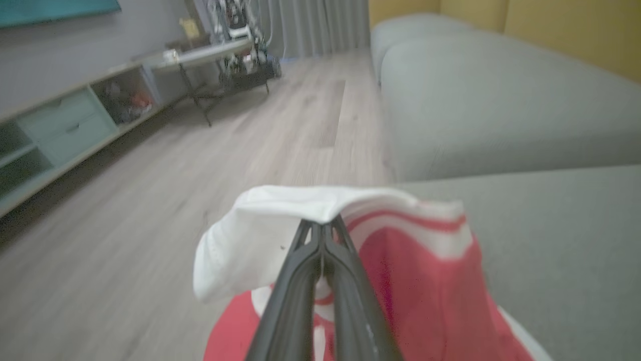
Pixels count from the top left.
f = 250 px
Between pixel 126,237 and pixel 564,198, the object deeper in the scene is pixel 126,237.
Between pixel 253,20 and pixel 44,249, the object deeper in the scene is pixel 253,20.
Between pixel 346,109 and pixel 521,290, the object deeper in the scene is pixel 346,109.
